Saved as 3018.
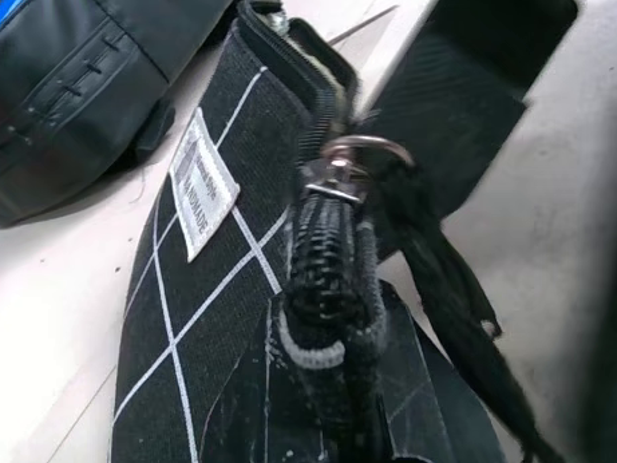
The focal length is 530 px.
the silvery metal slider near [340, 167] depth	8.4 cm
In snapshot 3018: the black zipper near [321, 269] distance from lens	6.5 cm
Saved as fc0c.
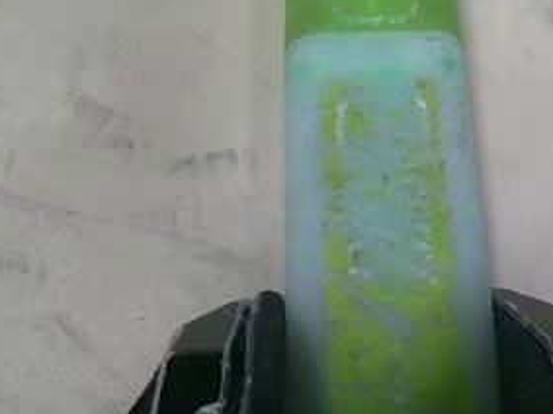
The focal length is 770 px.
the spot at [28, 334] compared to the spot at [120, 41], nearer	the spot at [28, 334]
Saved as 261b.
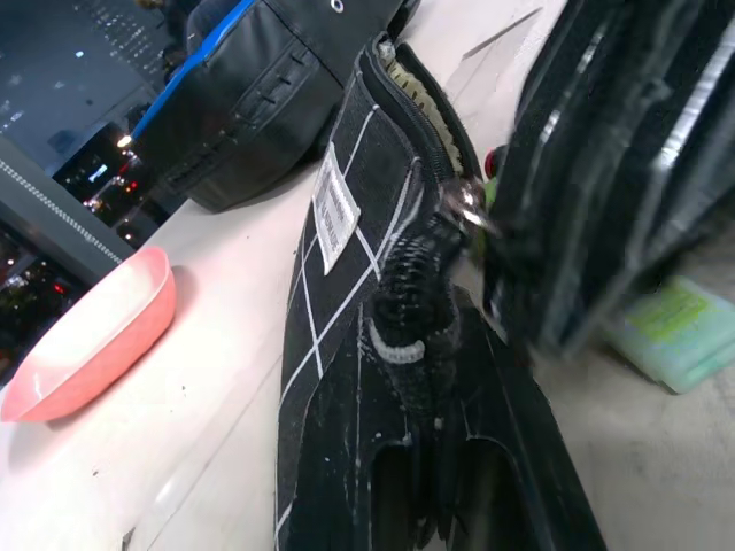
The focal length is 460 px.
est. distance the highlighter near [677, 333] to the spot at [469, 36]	37.0 cm
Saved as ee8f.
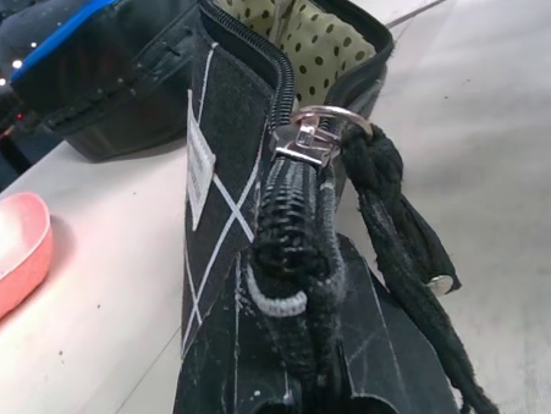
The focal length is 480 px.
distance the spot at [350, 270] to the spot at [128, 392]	15.5 cm
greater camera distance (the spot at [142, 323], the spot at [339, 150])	the spot at [142, 323]
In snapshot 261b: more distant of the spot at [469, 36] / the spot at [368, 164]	the spot at [469, 36]
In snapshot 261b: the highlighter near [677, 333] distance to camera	10.8 cm
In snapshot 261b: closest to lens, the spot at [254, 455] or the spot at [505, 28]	the spot at [254, 455]
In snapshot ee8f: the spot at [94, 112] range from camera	38.4 cm
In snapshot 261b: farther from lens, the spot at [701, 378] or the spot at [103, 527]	the spot at [103, 527]
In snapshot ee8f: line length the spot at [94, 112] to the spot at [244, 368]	36.6 cm
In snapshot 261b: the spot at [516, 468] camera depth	5.5 cm
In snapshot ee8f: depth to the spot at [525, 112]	22.9 cm
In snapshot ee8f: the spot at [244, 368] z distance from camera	6.1 cm
